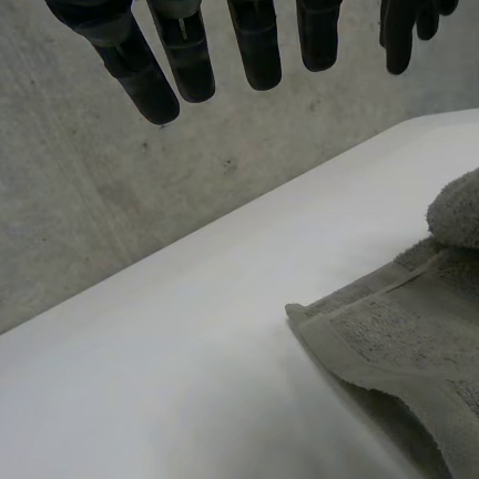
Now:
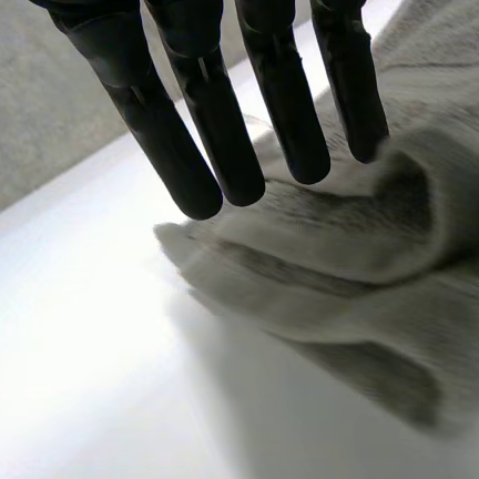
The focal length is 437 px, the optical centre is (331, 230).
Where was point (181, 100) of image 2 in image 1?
[133, 266]
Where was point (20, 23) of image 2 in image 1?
out of view
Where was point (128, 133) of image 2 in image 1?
[70, 300]
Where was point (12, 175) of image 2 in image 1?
out of view
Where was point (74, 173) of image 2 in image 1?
out of view
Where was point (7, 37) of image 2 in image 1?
out of view
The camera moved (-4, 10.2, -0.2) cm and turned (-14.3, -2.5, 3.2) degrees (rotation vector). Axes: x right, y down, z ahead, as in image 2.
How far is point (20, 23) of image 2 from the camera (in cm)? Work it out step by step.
In image 1: out of view, so can't triangulate
Depth: about 53.5 cm
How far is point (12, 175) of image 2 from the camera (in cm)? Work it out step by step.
In image 1: out of view, so can't triangulate
Depth: about 56.8 cm
